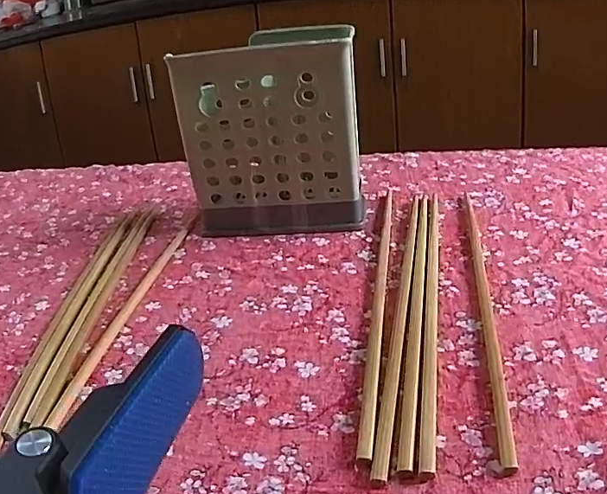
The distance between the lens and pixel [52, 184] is 0.57 meters.
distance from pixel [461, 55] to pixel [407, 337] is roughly 1.31 meters
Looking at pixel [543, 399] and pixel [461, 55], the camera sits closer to pixel [543, 399].
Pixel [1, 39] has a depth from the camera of 1.56 meters.
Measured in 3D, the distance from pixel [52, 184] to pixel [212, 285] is 0.32 meters.
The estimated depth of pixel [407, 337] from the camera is 0.28 meters.
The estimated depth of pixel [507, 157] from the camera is 0.49 meters.
